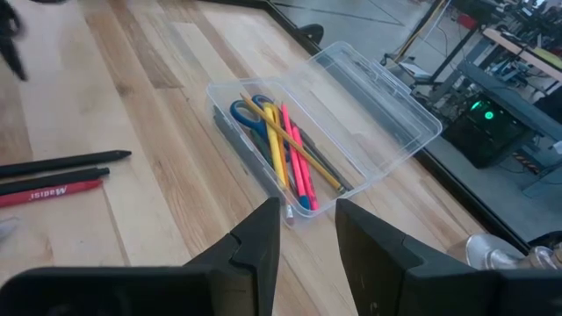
Whether the yellow pencil at (274,144) is to the gripper's right. True or false?
Answer: false
